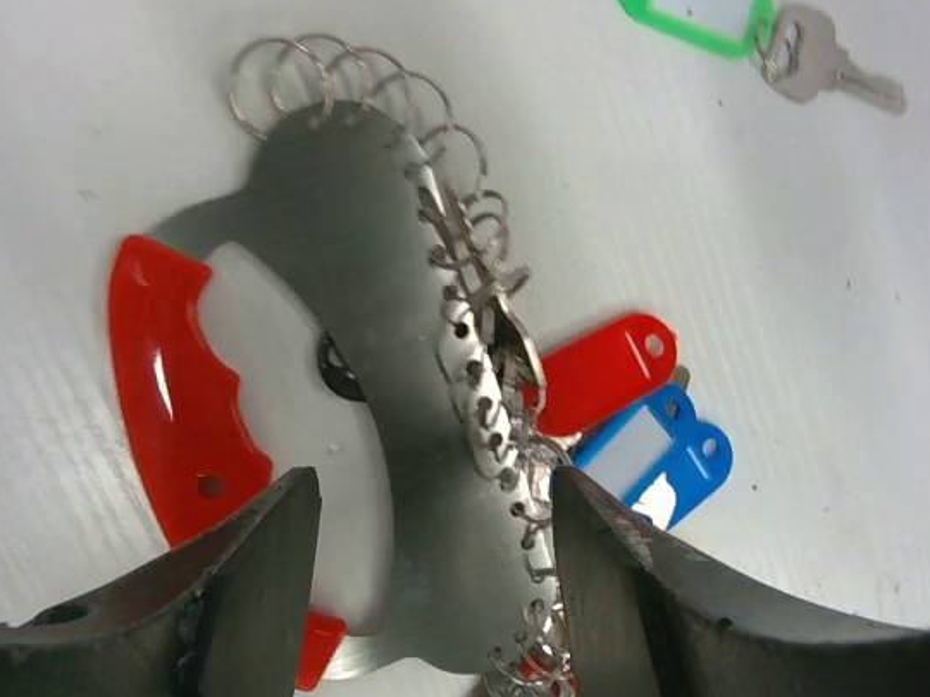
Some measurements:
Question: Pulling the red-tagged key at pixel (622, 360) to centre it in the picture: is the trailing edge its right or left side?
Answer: Right

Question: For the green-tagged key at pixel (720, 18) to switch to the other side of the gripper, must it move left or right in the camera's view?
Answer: Left

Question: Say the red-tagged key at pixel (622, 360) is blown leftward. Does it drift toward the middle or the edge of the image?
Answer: The middle

